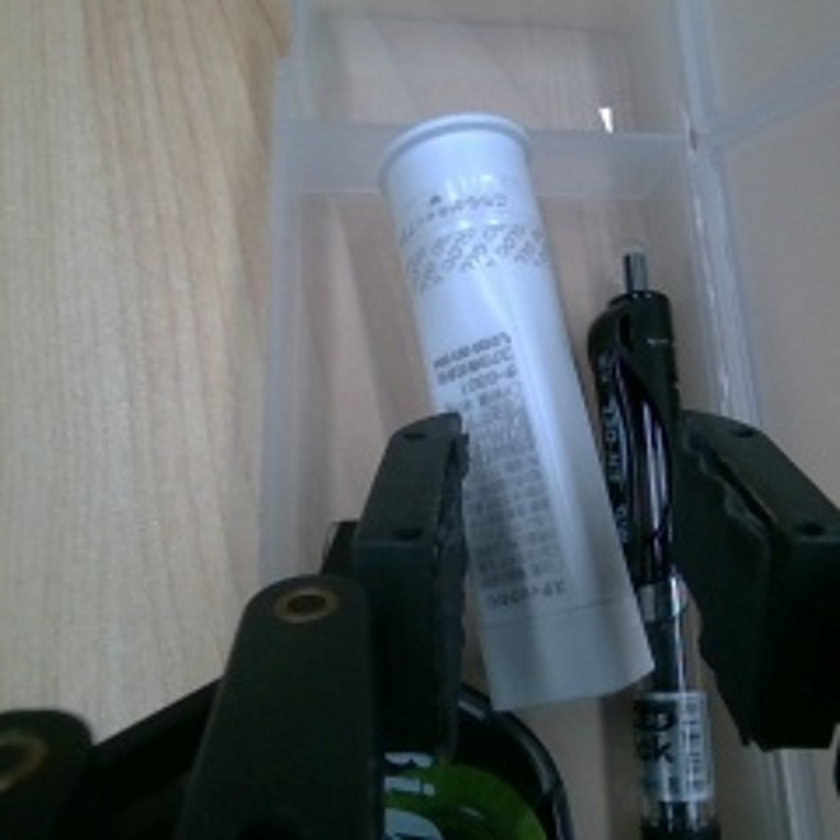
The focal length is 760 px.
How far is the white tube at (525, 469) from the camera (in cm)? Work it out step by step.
Real size ≈ 8.9 cm
Edges: (452, 118), (574, 697)
Size in the image = √((574 - 452)² + (697 - 118)²) = 592 px
Distance = focal length · real size / size in the image = 760 · 8.9 / 592 = 11.4 cm
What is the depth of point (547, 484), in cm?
9.7
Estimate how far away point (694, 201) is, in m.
0.15
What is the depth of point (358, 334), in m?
0.14
